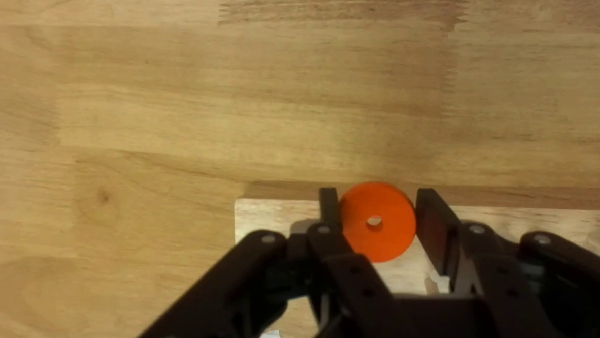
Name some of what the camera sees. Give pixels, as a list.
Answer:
- orange ring (384, 241)

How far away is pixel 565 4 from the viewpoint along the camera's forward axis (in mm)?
178

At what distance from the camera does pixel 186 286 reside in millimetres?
240

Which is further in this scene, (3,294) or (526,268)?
(3,294)

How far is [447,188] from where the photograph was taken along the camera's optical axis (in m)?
0.198

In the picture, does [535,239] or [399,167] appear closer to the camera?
[535,239]

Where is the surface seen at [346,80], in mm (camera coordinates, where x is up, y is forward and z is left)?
(49, 205, -26)

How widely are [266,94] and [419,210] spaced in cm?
10.9

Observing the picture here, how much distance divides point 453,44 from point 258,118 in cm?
11.2

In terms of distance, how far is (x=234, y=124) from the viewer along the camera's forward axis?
0.731 ft

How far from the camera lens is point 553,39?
7.09 inches

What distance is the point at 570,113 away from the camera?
0.594 feet

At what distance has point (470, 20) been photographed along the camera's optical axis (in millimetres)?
188

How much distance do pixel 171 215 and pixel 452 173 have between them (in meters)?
0.170

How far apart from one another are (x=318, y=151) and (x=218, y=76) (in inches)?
2.94

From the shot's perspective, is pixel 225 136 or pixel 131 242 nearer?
pixel 225 136

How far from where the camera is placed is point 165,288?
0.244 metres

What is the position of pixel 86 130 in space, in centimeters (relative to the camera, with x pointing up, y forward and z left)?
(2.5, 24.7, 13.9)
